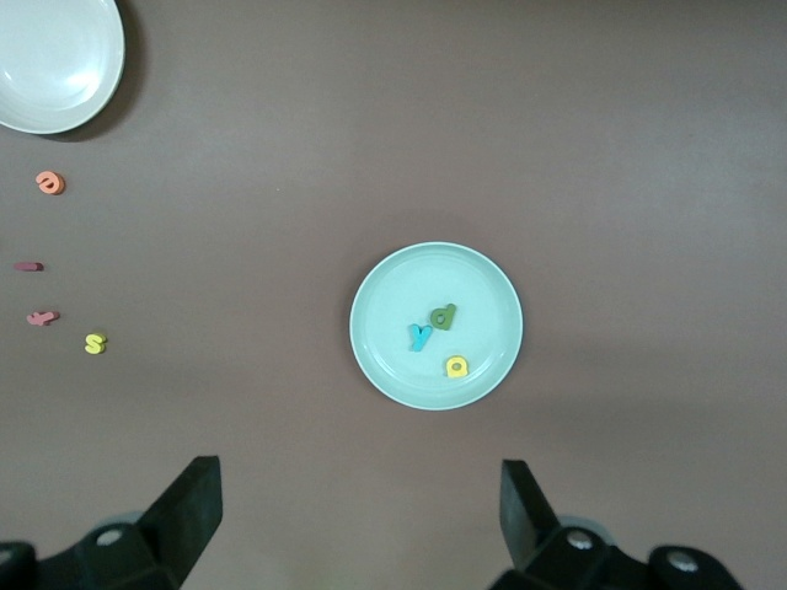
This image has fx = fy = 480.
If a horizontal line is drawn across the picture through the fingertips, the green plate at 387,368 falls above it.
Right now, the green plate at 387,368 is 41.1 centimeters from the gripper tips.
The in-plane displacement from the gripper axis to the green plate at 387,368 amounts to 0.4 centimeters to the right and 7.3 centimeters down.
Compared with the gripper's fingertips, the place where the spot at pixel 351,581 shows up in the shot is lower.
